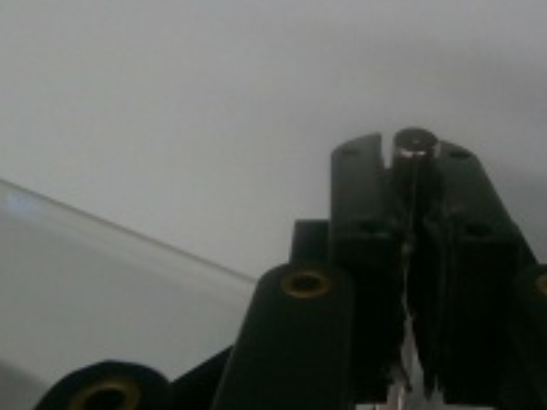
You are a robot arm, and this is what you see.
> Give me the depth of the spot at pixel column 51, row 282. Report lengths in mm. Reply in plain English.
The depth is 173 mm.
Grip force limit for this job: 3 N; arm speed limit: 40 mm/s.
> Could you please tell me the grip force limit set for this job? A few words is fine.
3 N
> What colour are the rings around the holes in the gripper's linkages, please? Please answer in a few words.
Gold or brass-coloured
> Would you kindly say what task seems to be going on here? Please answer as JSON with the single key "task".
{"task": "holding a small metal cylinder in the gripper"}
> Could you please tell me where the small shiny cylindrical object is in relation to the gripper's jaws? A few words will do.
Between the two jaws, near their tips
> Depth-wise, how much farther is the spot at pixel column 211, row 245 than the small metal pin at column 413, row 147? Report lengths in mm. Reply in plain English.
60 mm.
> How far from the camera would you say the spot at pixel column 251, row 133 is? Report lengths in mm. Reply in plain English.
Looks like 170 mm.
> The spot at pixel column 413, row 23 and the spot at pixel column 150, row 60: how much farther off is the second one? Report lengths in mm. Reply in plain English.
Close to 28 mm.
